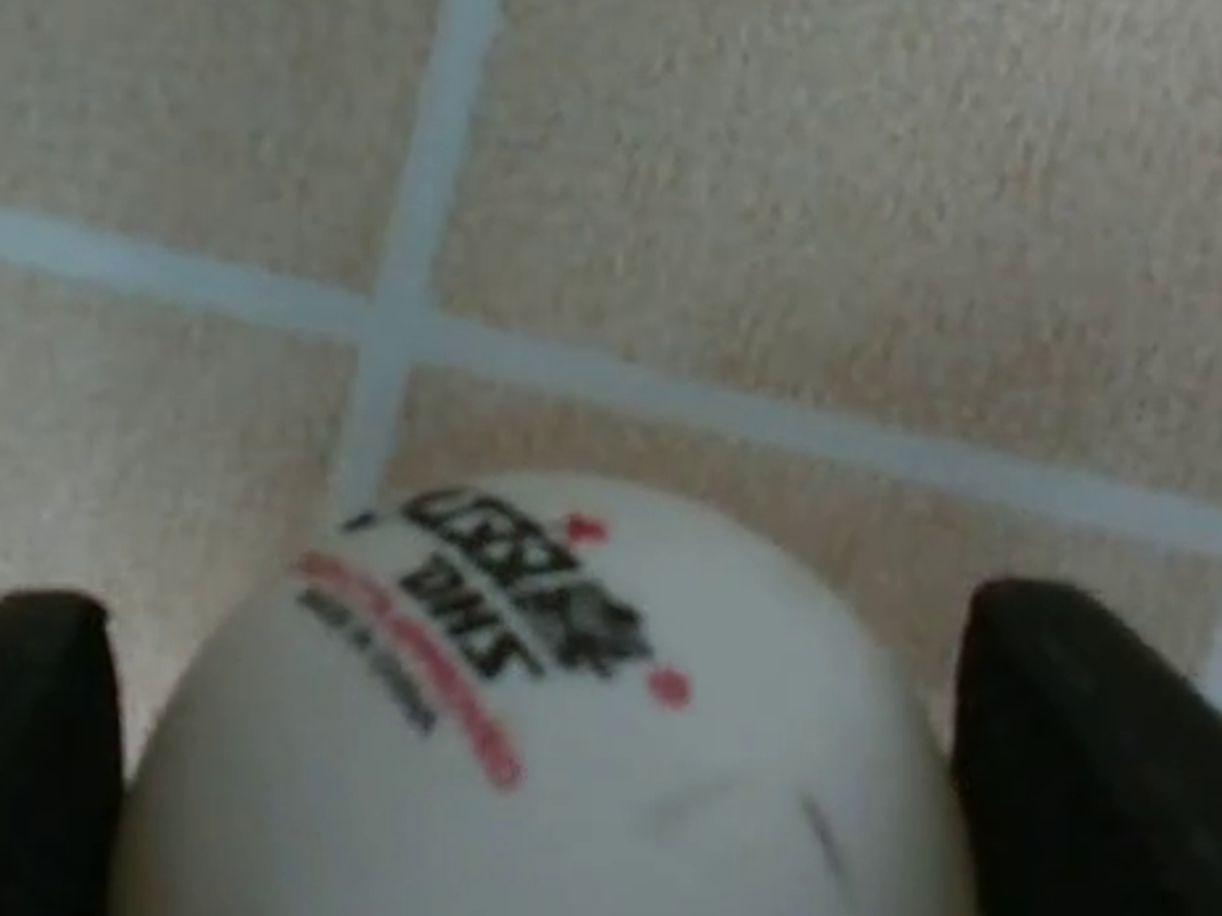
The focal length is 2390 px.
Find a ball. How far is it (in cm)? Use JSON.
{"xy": [537, 811], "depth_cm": 9.0}
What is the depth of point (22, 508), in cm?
12.8
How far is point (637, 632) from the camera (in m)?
0.096
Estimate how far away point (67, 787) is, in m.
0.101
